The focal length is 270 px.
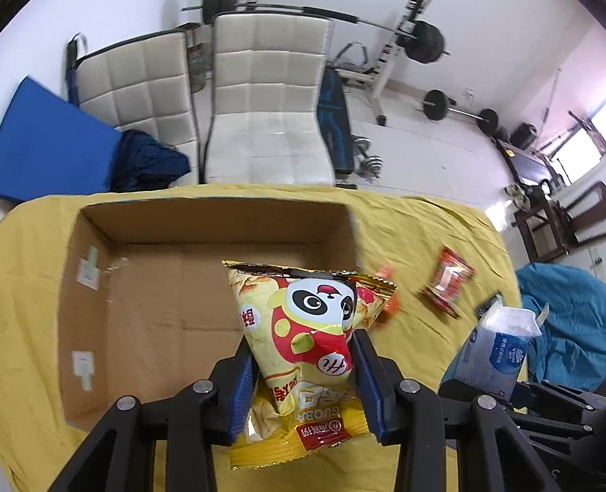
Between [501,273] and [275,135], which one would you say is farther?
[275,135]

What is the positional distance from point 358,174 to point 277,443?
1465mm

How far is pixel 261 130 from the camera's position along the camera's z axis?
882 millimetres

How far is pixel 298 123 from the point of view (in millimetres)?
927

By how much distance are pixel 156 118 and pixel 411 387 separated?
0.908 metres

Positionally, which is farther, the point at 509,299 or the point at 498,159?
the point at 498,159

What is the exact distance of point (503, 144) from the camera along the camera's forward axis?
2.024 metres

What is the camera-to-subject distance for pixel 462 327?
38.0cm

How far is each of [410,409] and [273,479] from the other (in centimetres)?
31.8

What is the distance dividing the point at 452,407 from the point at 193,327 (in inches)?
12.14

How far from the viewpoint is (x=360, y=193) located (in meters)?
0.442

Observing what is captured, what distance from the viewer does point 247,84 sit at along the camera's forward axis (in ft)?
2.630

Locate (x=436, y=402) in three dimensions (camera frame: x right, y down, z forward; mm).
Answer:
(39, 44, 59)

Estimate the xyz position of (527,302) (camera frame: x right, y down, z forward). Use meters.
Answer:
(0.836, 0.188, 0.705)

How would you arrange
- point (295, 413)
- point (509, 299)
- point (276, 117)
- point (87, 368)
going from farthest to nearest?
point (276, 117) > point (509, 299) > point (87, 368) > point (295, 413)

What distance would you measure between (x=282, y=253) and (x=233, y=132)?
680 mm

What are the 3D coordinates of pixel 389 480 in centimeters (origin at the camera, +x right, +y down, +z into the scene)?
(13.1, 34.5, 26.1)

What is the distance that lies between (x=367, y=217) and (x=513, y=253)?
71.88 inches

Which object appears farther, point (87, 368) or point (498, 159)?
point (498, 159)

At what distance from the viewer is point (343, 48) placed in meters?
1.554

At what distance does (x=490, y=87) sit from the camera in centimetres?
175.2

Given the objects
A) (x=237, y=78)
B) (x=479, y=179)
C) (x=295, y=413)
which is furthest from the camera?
(x=479, y=179)

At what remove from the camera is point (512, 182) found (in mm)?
1892
